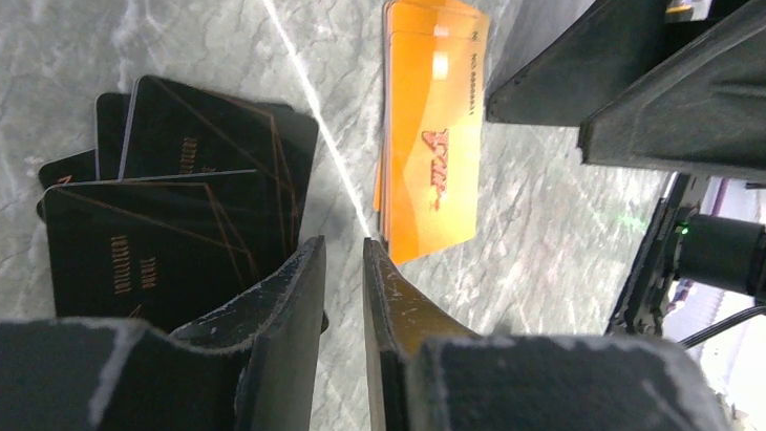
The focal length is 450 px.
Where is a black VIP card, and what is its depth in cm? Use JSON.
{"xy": [164, 243], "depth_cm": 11.7}
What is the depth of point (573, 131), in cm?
26.6
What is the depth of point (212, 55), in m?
0.121
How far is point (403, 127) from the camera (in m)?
0.167
